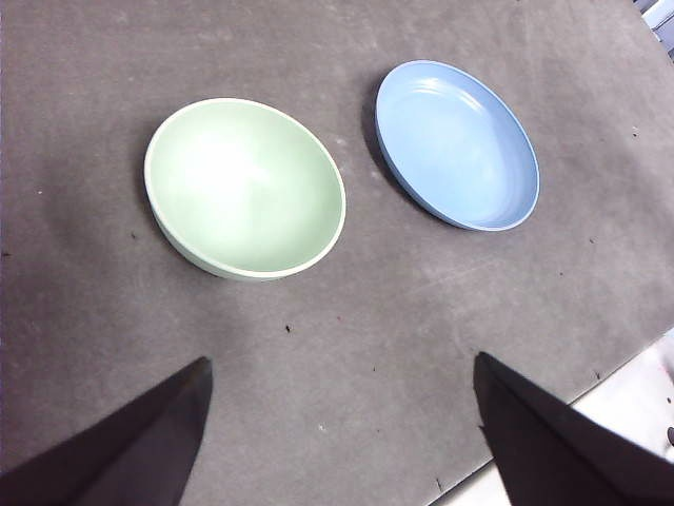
- object width the green bowl @ (244, 187): 13.7cm
- depth of the blue plate @ (457, 150): 50.9cm
